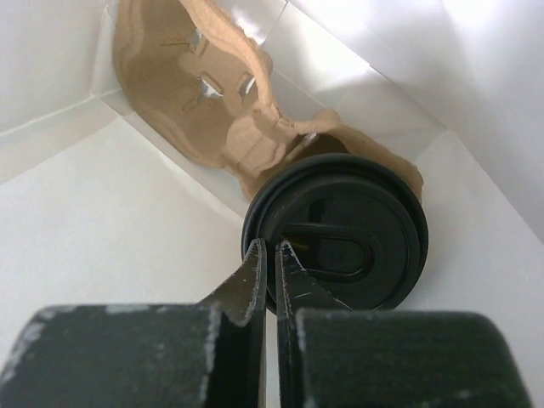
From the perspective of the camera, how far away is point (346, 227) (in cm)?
15.3

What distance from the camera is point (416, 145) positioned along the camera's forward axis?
24.3 cm

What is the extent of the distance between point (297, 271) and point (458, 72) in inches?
7.59

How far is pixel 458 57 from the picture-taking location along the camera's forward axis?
21.0 cm

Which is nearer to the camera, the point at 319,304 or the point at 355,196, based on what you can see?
the point at 319,304

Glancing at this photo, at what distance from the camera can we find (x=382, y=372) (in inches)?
1.18

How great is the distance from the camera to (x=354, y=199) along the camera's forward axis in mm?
152

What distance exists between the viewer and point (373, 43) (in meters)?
0.21

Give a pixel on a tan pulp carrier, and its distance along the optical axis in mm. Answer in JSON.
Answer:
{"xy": [195, 76], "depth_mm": 240}

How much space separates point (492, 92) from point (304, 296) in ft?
0.70

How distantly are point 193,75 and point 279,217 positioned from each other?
0.489 feet

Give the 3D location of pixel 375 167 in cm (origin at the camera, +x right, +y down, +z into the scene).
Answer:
(4.5, -1.7, 15.1)

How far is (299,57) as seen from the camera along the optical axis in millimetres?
228

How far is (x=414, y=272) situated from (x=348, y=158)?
0.208 feet

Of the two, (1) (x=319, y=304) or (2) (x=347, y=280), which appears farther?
(2) (x=347, y=280)

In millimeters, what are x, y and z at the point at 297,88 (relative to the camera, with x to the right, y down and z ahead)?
(15, -84, 239)

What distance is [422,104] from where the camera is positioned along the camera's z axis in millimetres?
229

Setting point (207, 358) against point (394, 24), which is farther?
point (394, 24)
